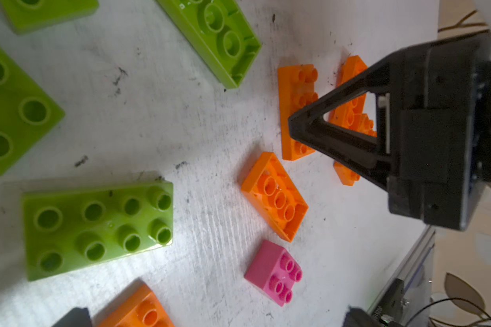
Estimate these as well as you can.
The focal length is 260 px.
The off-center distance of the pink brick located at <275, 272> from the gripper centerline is 4.1 centimetres to the right.
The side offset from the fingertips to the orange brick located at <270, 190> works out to 3.7 centimetres to the right.
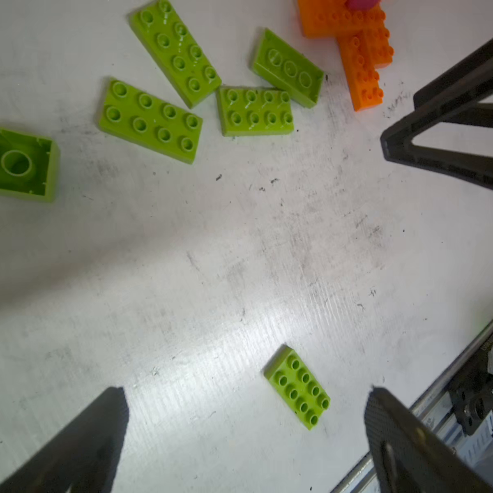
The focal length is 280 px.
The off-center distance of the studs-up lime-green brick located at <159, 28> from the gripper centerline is 6.0 centimetres to the left.
